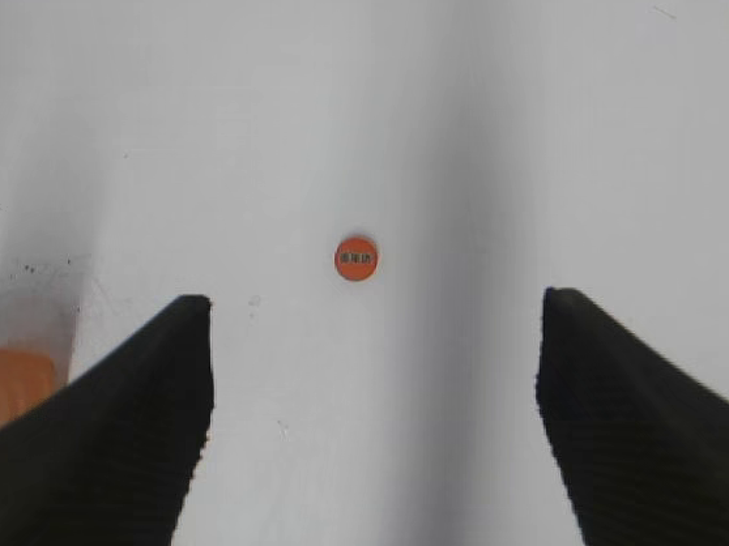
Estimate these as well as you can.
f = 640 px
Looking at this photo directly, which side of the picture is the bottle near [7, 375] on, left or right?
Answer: left
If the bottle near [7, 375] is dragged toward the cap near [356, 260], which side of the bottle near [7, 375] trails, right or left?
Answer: left
